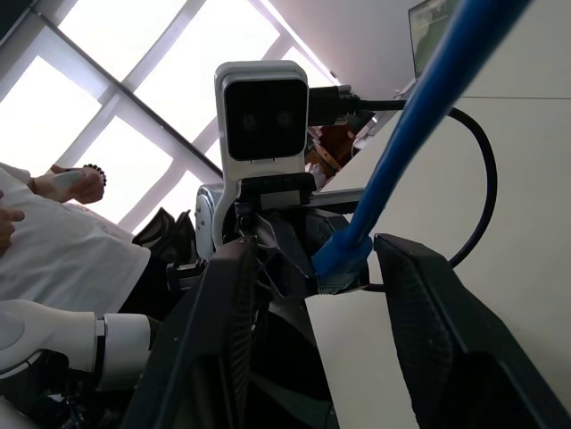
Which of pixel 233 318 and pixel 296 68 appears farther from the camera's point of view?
pixel 296 68

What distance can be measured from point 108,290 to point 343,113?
0.83 metres

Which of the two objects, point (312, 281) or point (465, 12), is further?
point (312, 281)

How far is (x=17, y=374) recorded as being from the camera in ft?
0.88

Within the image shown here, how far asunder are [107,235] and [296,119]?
2.873 ft

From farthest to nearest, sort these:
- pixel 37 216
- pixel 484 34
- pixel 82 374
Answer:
1. pixel 37 216
2. pixel 82 374
3. pixel 484 34

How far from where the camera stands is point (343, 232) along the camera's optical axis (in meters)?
0.08

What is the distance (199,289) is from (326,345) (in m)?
0.35

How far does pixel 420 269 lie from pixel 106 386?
1.086ft

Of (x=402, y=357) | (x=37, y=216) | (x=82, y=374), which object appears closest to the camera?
(x=402, y=357)

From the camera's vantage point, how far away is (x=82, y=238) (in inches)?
34.75

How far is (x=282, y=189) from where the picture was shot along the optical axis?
173 millimetres

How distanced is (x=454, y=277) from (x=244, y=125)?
0.414 ft

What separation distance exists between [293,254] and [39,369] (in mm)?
286

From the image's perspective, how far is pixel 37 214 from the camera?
85.7cm

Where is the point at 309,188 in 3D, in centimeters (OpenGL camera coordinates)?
(1.4, 1.3, -17.5)

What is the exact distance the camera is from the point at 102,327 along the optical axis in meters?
0.32

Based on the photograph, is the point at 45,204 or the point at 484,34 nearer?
the point at 484,34

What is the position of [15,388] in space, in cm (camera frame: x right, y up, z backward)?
(-20.5, -13.4, -26.8)

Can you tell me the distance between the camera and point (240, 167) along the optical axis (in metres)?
0.18

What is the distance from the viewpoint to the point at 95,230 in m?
0.92

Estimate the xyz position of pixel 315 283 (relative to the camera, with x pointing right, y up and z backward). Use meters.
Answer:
(0.009, -0.018, -0.094)

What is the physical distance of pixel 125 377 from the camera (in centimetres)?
31.5
